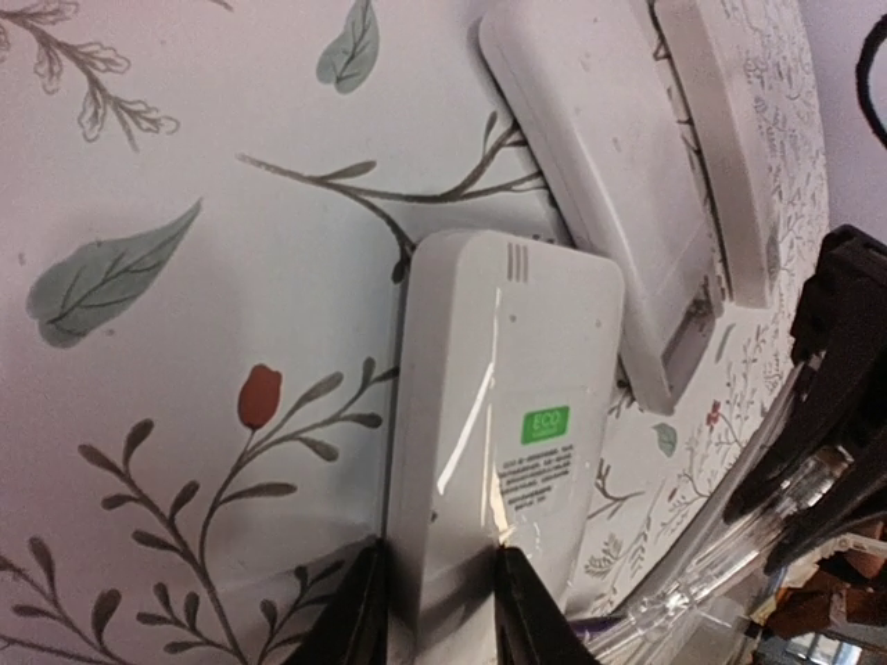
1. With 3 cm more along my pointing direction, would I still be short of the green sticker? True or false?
false
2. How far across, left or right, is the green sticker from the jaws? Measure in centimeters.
Best guess: 2 cm right.
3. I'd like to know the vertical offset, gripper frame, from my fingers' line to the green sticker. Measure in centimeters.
3 cm up in the tool frame.
